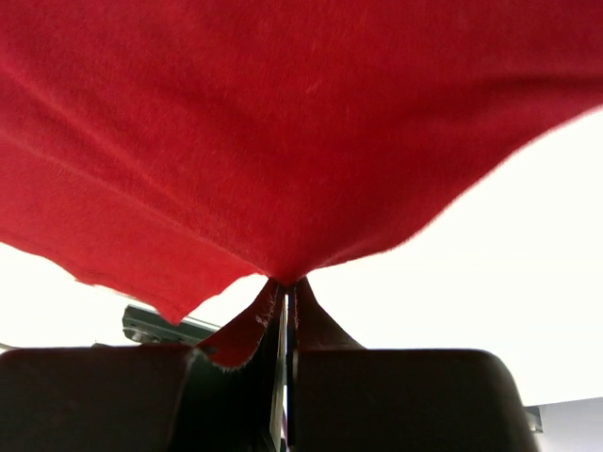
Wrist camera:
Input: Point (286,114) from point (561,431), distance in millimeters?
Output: 385 mm
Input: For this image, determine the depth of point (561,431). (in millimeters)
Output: 331 mm
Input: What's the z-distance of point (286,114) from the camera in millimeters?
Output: 123 mm
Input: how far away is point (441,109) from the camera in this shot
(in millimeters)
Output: 113 mm
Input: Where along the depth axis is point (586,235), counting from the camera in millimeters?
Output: 135 mm
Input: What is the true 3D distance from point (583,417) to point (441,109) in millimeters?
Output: 347 mm
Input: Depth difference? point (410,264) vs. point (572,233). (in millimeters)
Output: 41 mm
